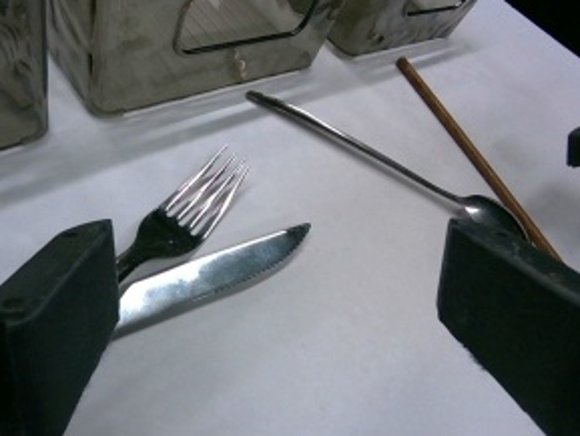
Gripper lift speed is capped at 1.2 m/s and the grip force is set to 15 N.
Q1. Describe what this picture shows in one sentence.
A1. Two dark gripper fingers reach over a white surface with a fork, a knife, a long-handled spoon and a brown stick, with see-through containers behind them.

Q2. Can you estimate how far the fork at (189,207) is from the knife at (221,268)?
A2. 3.2 cm.

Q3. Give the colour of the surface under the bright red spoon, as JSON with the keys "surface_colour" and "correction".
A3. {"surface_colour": "white", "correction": "The spoon is silver, not bright red."}

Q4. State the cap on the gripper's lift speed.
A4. The gripper's lift speed is capped at 1.2 m/s.

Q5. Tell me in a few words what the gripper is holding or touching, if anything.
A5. Nothing that can be seen

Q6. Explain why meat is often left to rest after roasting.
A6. Resting lets the juices settle back through the meat, so less is lost when it is carved.

